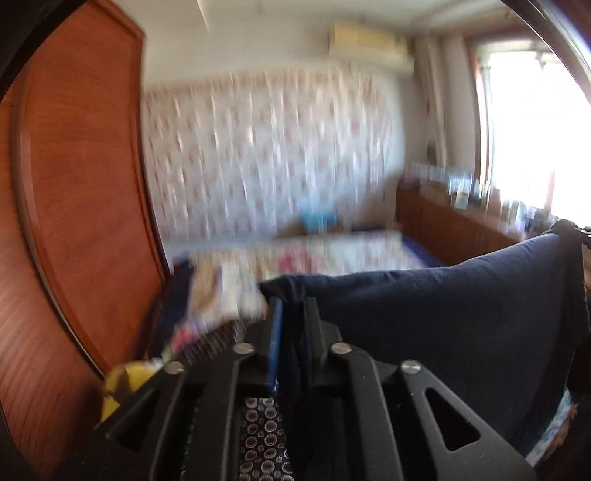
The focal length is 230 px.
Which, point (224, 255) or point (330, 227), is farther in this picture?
point (330, 227)

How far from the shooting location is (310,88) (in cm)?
162.8

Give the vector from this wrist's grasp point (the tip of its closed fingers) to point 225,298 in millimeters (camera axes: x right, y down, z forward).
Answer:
(-290, 186, 795)

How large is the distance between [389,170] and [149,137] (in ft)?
7.457

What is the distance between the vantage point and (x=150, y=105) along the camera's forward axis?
4.611ft

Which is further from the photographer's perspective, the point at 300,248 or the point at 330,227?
the point at 330,227

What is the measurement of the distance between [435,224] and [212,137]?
200.6 cm

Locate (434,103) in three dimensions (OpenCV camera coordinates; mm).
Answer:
(1316, -1328, 1507)

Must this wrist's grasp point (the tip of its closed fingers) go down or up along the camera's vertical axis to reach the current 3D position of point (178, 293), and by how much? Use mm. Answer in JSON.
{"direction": "down", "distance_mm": 173}

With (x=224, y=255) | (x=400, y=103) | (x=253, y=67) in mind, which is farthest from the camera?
(x=400, y=103)

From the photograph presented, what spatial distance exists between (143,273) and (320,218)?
4.924 ft

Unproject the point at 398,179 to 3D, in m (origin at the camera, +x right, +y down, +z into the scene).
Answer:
(1.073, -0.682, 2.087)

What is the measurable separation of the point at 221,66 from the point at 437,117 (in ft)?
6.510

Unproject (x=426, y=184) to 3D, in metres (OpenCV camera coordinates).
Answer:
(1.178, -0.543, 1.713)

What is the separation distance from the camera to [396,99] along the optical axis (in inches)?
69.27

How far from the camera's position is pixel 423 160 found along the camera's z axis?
204.9 cm

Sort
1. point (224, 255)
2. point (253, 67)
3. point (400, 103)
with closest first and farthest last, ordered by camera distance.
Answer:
point (224, 255) < point (253, 67) < point (400, 103)

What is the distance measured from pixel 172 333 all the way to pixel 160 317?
140 mm

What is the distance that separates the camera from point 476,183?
142.4cm

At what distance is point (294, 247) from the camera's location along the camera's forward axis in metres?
1.381

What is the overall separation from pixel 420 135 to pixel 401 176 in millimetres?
539

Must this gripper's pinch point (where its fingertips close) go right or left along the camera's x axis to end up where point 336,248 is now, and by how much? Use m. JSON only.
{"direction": "right", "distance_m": 0.261}

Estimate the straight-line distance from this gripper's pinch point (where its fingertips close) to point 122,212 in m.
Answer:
0.894

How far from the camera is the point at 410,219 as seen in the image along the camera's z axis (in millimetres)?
1994

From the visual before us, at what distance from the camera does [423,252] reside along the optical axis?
50.07 inches

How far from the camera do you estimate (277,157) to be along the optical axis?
1838 millimetres

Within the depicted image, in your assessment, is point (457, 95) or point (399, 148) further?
point (399, 148)
